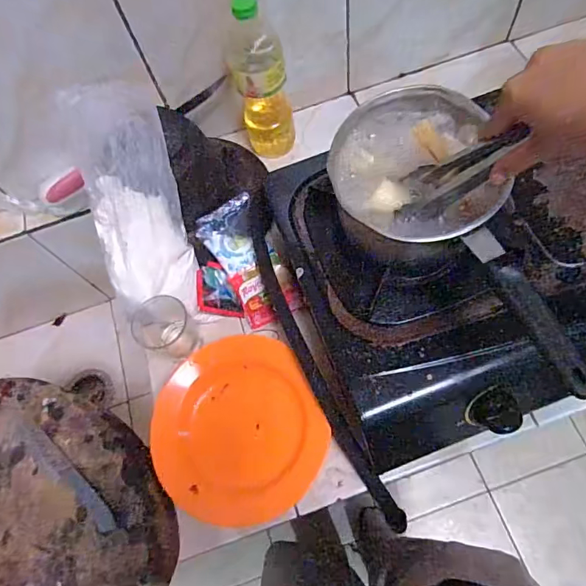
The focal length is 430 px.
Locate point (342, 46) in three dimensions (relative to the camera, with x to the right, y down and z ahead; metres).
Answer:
(0.076, -0.381, 0.665)

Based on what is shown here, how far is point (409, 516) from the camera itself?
3.685ft

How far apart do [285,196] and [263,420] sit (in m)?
0.282

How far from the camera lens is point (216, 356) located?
0.573 meters

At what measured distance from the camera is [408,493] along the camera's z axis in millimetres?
1135

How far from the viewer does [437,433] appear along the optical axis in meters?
0.466

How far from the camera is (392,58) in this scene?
723 mm

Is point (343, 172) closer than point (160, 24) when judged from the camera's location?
Yes

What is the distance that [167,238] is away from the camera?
1.764ft

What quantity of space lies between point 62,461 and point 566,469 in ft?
3.940

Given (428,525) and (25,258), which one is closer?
(25,258)

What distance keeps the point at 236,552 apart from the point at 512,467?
2.527ft

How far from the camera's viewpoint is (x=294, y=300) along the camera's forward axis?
21.16 inches

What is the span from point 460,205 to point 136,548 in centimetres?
48.1

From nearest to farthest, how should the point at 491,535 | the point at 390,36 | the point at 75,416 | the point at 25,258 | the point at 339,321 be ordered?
the point at 339,321 < the point at 75,416 < the point at 390,36 < the point at 25,258 < the point at 491,535

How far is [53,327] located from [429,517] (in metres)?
1.023

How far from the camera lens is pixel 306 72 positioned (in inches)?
26.93

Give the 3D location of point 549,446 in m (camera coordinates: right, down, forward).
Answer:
(0.686, 0.412, 1.162)

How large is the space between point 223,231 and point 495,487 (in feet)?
3.356

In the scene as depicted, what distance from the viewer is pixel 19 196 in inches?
27.78

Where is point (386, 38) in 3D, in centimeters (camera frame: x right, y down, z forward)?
(15.3, -41.5, 69.9)

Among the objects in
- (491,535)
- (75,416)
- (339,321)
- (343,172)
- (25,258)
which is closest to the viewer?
(343,172)
